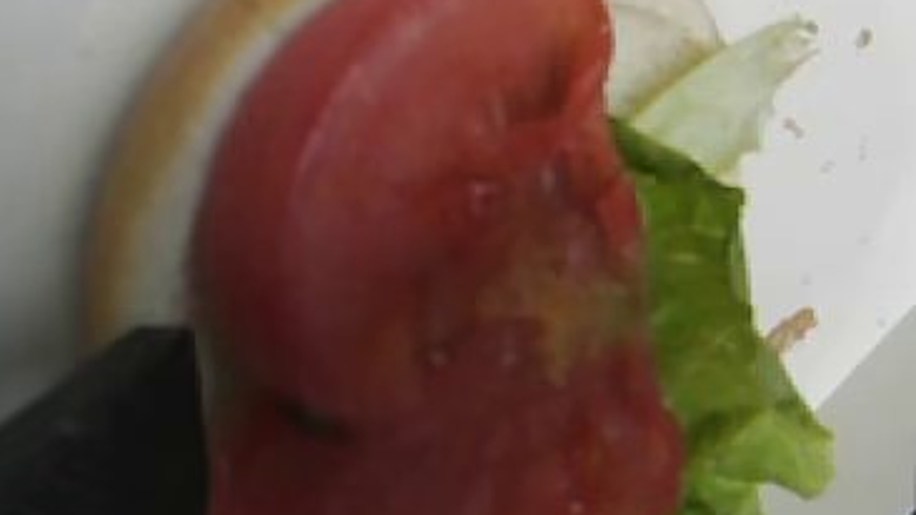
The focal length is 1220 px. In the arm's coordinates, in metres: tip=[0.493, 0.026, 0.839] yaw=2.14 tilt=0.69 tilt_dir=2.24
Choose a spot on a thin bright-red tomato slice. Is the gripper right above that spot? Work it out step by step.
Thin bright-red tomato slice: at (436, 298)
Spot straight below the gripper: (451, 339)
Offset right in the picture ~ -0.002 m
Offset up in the picture ~ 0.005 m
Picture right, in the arm's axes = (cos(yaw), sin(yaw)) = (cos(2.14), sin(2.14)) = (-0.539, 0.842)
Picture up, in the arm's axes = (-sin(yaw), cos(yaw)) = (-0.842, -0.539)
Move = offset right * picture right + offset up * picture up = -0.002 * (-0.539, 0.842) + 0.005 * (-0.842, -0.539) = (-0.003, -0.004) m
Target = tip + move = (0.493, 0.026) + (-0.003, -0.004) = (0.490, 0.022) m
Distance to move = sqrt((-0.003)**2 + (-0.004)**2) = 0.005 m
Lined up (within 0.02 m)? 0.005 < 0.02, so yes
